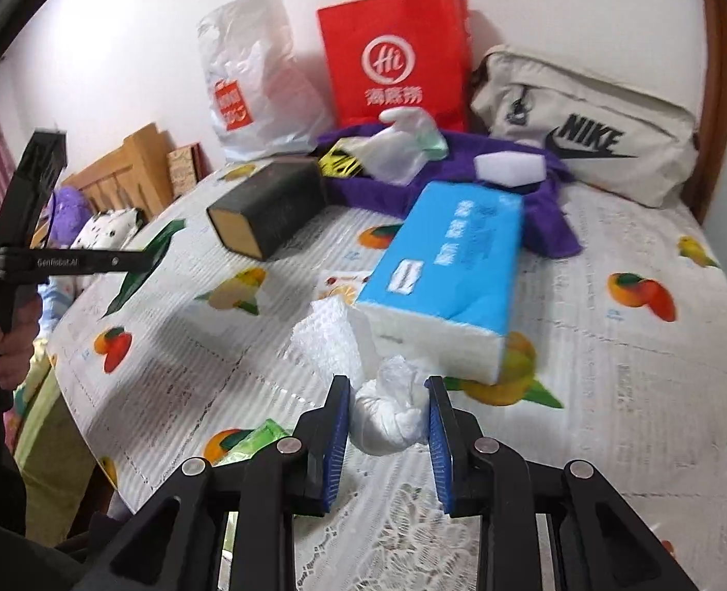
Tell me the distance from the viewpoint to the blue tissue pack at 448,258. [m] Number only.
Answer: 0.189
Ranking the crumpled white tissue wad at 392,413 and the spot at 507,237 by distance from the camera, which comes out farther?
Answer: spot at 507,237
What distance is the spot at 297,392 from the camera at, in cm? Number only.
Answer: 20.6
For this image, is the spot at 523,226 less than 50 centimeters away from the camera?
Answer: yes
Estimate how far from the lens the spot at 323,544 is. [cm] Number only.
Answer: 13.2
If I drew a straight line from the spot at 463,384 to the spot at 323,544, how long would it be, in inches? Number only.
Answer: 5.1
